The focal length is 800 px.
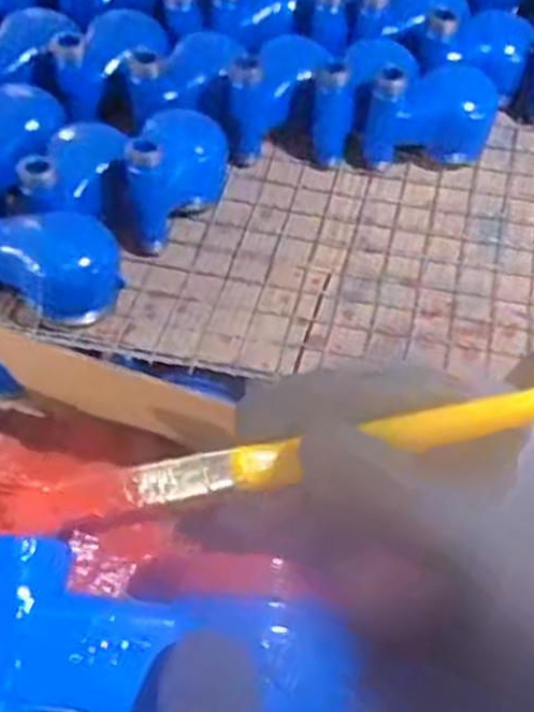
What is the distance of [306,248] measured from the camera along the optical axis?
777mm

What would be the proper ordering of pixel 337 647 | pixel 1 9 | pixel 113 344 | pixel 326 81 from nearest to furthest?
pixel 337 647 → pixel 113 344 → pixel 326 81 → pixel 1 9

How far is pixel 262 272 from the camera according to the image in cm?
75.8

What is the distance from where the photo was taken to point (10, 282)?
27.48 inches

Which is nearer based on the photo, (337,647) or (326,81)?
(337,647)

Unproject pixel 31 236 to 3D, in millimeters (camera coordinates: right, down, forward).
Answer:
(-189, -93, 693)

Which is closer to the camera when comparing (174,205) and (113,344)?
(113,344)

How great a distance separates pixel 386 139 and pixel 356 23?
0.128 m

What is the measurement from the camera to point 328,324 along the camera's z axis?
70.9 centimetres

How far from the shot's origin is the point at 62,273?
2.214ft

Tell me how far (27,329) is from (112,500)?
1.702 ft

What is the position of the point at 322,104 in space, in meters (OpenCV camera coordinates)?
(0.057, -0.235, 0.804)

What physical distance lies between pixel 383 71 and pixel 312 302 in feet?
0.751

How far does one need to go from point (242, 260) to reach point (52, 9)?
0.324 metres

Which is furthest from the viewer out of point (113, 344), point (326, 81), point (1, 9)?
point (1, 9)

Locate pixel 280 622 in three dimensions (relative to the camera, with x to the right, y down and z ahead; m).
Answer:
(0.004, 0.083, 0.239)

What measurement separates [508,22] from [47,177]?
492 millimetres

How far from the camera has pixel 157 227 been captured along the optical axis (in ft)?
2.539

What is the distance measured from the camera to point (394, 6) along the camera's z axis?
0.849m

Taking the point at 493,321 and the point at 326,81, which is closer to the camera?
the point at 493,321

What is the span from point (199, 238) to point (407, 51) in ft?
0.944

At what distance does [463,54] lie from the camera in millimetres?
839

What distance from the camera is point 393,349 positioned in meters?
0.693
